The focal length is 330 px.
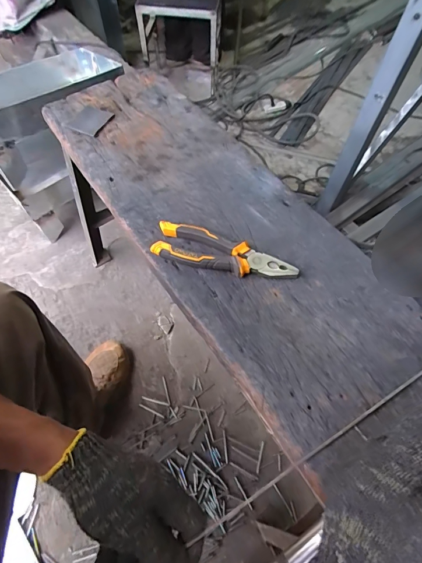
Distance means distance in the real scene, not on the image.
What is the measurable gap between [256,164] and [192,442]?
22.79 inches

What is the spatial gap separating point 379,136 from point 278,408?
39.77 inches

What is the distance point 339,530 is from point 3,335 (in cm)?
34.5

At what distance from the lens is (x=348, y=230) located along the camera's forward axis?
108.1cm

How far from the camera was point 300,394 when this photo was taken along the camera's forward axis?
0.364 m

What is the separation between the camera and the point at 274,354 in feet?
1.263

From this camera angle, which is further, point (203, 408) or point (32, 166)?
point (32, 166)

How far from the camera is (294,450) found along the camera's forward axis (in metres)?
0.343

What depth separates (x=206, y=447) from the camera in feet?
2.313

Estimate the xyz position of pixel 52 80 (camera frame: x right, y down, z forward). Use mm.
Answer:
(-448, -568, 921)

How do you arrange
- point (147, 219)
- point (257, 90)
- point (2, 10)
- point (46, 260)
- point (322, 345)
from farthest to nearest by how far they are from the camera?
point (257, 90) → point (2, 10) → point (46, 260) → point (147, 219) → point (322, 345)

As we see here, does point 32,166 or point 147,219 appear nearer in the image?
point 147,219

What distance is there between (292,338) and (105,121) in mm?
498

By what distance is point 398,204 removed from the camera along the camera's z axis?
114.9cm

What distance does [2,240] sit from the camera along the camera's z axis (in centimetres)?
95.3

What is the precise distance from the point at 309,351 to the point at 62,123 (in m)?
0.571

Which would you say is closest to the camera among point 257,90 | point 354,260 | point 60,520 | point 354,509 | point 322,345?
point 354,509

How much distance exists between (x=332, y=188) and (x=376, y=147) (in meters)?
0.195

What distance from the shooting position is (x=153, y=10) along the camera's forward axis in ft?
4.626

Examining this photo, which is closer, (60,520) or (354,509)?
(354,509)

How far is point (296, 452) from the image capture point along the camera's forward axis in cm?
34.2

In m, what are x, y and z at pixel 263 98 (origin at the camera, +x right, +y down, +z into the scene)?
(0.270, -0.936, 1.673)

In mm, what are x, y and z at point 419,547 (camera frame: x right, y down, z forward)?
(121, 154, 189)
